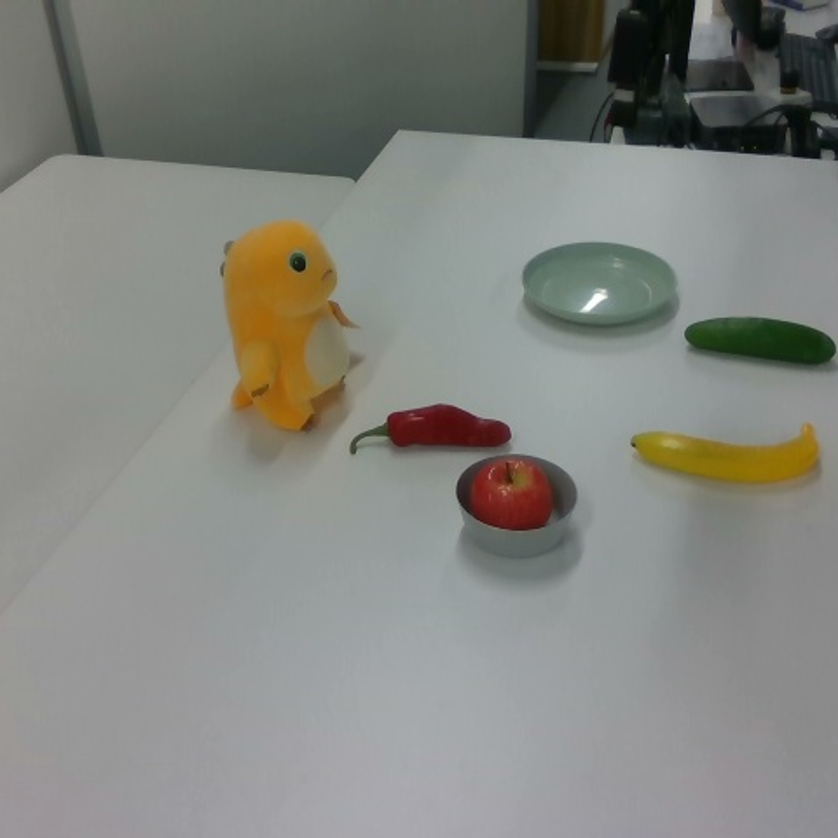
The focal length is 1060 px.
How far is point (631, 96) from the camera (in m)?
0.935
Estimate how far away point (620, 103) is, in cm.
94.3
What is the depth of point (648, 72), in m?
1.015
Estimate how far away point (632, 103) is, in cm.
94.5
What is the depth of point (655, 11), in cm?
91.2
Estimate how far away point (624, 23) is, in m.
0.893
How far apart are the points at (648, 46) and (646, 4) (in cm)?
4.2
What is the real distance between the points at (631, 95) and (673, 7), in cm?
8.8
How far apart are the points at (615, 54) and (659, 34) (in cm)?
5.1
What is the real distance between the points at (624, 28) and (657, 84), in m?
0.139
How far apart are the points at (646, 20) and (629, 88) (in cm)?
6.2
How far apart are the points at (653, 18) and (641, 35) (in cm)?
3.7
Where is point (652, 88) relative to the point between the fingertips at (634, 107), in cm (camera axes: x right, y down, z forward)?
2.4, -2.6, 2.6
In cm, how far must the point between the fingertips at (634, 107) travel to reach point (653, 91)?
4.4
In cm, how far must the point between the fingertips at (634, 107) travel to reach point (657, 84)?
4.5
